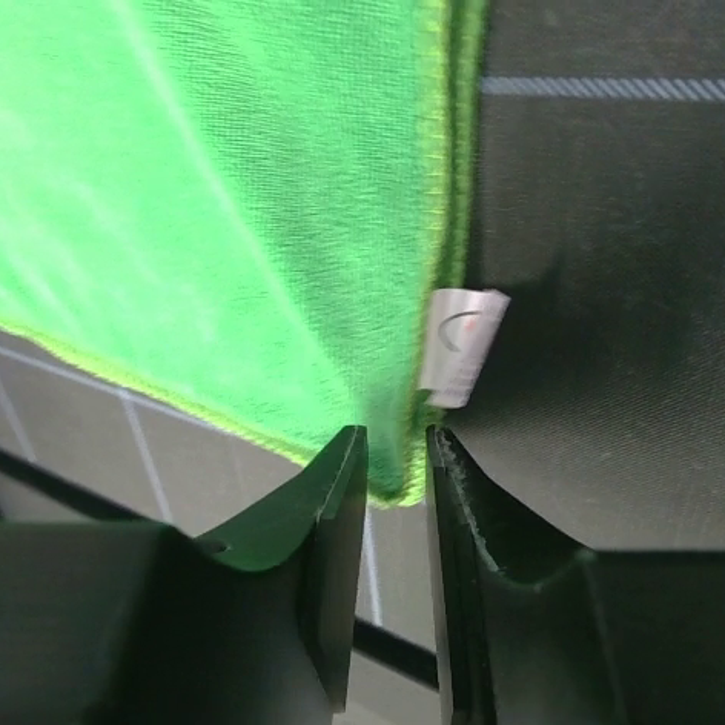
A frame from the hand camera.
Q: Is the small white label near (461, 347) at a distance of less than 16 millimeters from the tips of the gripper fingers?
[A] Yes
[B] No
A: [B]
